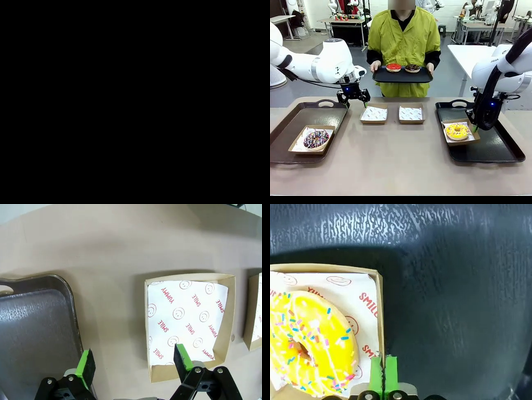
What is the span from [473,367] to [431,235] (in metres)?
0.138

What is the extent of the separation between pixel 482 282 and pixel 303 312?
144 millimetres

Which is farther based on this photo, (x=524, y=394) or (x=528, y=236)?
(x=524, y=394)

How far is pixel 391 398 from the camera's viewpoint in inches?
4.02

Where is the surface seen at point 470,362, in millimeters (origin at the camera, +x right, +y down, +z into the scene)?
(71, 61, 215)

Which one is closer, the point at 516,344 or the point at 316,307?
the point at 316,307

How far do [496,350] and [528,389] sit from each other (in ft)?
0.236

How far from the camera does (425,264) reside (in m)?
0.177

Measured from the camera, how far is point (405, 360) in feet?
0.708

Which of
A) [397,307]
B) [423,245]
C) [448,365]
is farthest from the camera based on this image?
[448,365]

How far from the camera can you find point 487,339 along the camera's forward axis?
203 millimetres

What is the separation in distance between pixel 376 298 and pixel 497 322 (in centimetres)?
11.6

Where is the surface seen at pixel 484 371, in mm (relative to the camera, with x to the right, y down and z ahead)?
(90, 73, 220)

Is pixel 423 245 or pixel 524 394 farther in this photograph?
pixel 524 394

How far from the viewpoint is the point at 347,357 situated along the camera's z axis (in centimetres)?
16.1

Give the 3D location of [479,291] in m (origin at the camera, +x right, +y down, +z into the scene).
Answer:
(0.067, -0.009, 0.184)

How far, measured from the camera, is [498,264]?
174 mm

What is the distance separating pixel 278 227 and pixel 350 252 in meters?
0.070

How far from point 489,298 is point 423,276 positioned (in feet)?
0.204

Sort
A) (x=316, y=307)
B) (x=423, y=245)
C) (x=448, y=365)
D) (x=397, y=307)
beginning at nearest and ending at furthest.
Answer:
1. (x=316, y=307)
2. (x=423, y=245)
3. (x=397, y=307)
4. (x=448, y=365)

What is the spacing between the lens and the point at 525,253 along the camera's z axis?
16.9 centimetres

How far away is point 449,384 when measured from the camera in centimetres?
22.8

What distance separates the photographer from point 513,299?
0.186 m
